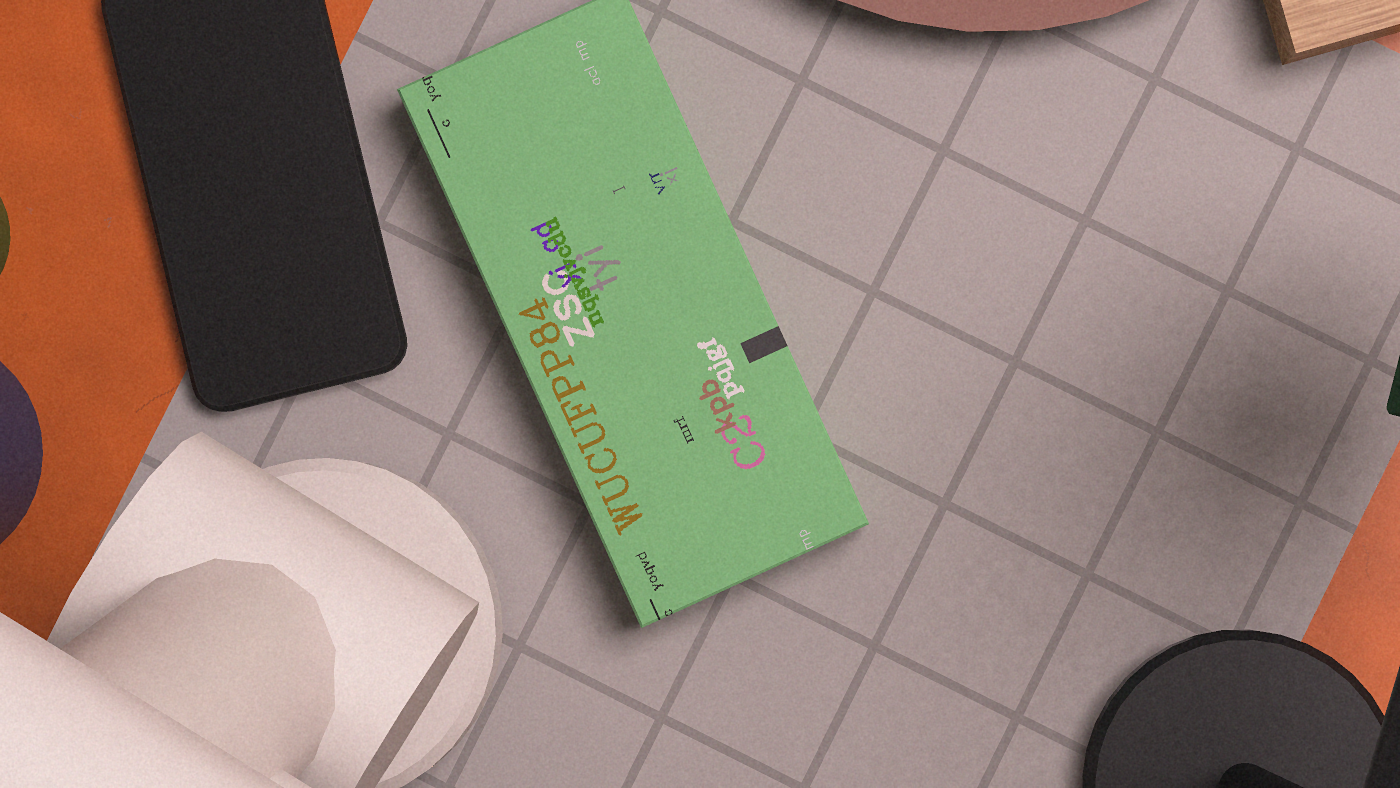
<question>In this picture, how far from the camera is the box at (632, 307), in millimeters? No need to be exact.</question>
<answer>976</answer>
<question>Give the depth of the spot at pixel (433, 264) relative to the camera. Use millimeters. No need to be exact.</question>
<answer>1002</answer>
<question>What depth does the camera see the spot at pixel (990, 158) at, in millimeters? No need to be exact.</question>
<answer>1000</answer>
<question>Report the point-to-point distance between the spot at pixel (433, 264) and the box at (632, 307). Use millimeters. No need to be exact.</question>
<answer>72</answer>
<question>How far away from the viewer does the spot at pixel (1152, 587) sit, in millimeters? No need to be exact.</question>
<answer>993</answer>
